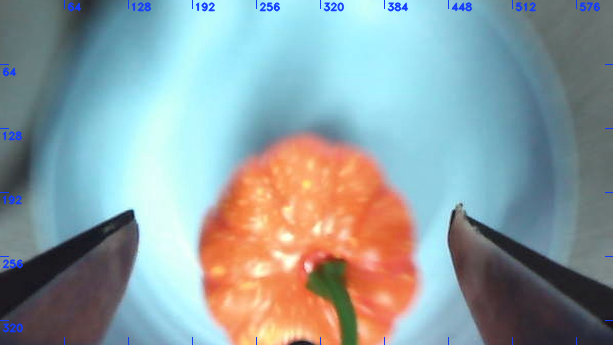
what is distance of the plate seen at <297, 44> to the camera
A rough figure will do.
20 cm, roughly.
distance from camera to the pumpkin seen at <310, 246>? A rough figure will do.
I'd say 15 cm.
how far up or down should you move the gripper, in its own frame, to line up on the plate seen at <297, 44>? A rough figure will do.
Approximately 4 cm up.
